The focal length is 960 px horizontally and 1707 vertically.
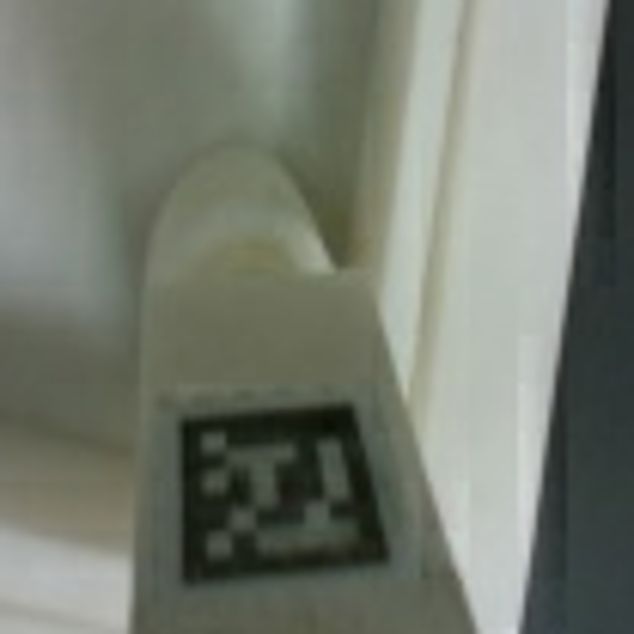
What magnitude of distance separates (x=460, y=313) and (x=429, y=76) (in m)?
0.022

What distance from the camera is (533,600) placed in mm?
196

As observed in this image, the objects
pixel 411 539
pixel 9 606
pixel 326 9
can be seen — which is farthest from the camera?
pixel 326 9

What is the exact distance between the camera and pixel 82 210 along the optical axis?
0.550 ft

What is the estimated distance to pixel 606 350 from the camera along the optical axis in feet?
0.627

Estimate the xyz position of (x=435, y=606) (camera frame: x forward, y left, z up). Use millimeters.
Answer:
(89, -11, -15)

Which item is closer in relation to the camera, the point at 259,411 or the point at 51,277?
the point at 259,411

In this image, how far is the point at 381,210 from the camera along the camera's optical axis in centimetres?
15.8

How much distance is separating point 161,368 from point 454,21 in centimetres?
5.8

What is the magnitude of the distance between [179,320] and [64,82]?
2.09 inches

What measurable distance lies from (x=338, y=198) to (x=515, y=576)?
0.157 feet

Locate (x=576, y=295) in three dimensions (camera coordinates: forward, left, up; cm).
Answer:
(18.8, -5.0, 0.2)

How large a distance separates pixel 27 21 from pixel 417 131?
68mm

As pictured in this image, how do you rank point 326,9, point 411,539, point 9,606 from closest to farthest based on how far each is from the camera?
1. point 411,539
2. point 9,606
3. point 326,9

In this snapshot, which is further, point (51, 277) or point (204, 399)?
point (51, 277)

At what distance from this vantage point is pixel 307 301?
12.7 cm

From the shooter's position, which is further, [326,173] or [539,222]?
[326,173]

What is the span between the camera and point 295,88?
17.1 centimetres

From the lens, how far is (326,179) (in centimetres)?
17.4

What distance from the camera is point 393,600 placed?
0.090 m

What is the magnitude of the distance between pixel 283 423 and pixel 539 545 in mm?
100

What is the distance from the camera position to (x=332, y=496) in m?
0.101

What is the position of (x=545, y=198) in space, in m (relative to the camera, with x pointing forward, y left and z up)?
(0.153, -0.036, 0.011)
